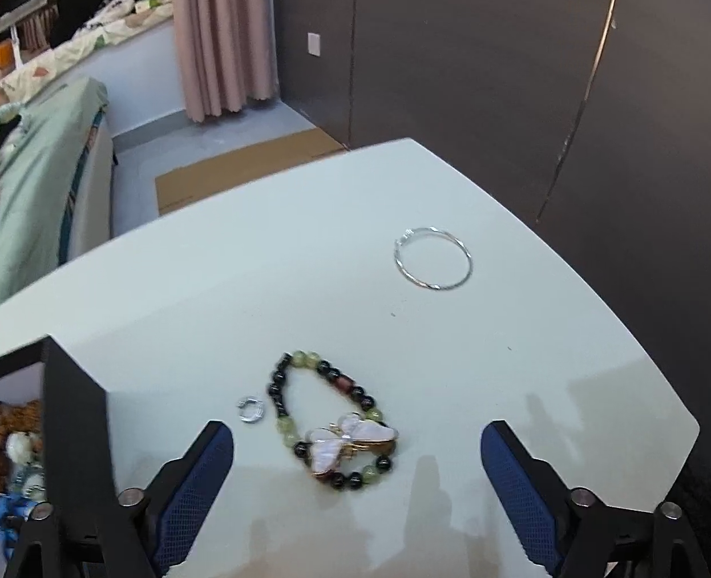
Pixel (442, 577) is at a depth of 0.107 m.
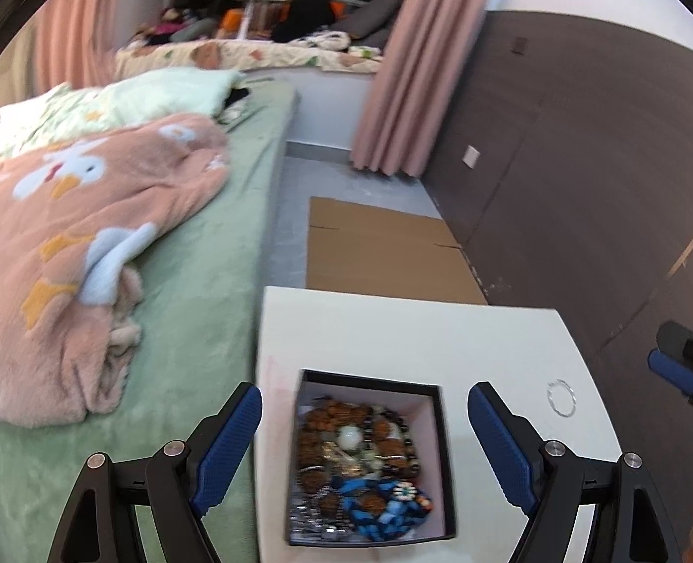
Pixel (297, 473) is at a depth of 0.172 m.
